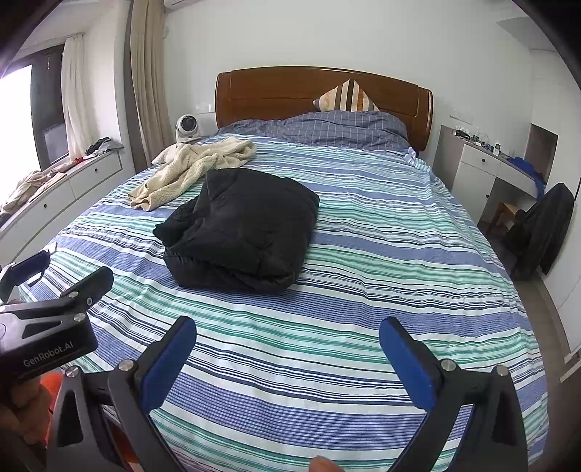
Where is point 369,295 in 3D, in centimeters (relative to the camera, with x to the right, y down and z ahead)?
(15.4, 8.2, 38.9)

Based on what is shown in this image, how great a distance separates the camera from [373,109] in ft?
4.283

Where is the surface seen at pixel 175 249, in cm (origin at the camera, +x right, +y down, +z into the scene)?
(-18.6, -0.2, 34.4)

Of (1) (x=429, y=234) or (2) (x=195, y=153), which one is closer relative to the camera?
(1) (x=429, y=234)

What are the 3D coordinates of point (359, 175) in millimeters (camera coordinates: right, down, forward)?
(307, -317, 873)

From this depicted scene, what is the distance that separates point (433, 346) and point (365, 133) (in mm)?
1342

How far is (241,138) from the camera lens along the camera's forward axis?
52.10 inches

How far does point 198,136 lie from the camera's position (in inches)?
72.45

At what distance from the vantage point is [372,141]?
1.221 metres

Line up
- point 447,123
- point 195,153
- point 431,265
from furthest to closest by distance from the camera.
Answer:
point 447,123
point 195,153
point 431,265

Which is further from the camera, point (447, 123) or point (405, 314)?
point (447, 123)

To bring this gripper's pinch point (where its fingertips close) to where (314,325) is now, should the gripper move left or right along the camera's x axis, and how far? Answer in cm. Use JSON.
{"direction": "right", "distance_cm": 4.3}

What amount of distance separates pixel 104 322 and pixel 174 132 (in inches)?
94.14

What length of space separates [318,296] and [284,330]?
0.301 feet

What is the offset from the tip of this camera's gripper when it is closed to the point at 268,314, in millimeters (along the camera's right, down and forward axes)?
(-30, 66, 222)

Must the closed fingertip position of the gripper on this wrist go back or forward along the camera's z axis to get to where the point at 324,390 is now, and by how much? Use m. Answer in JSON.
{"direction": "forward", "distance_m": 0.123}

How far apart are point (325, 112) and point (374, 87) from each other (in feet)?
1.526

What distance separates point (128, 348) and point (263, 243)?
0.943 feet

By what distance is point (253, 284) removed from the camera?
0.359m

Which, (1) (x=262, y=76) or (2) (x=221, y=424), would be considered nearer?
(2) (x=221, y=424)

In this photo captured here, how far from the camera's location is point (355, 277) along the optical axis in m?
0.424

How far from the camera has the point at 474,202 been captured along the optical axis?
128.2cm

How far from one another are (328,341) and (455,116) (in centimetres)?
215.6

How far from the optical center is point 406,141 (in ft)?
4.139

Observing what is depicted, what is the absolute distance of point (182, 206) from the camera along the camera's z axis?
1.483 feet

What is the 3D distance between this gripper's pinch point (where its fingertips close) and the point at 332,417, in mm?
202

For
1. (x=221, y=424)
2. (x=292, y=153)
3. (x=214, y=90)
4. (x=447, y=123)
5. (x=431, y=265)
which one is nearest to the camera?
(x=221, y=424)
